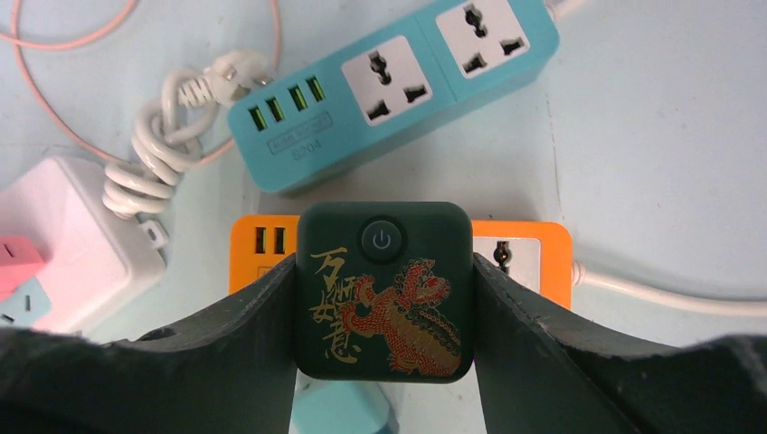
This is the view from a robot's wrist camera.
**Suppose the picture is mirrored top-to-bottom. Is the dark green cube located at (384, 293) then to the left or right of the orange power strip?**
right

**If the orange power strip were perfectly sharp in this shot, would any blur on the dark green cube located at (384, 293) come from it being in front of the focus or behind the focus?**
in front of the focus

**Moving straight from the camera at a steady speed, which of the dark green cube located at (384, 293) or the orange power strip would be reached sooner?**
the dark green cube

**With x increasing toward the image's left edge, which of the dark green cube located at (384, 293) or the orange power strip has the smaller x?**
the dark green cube

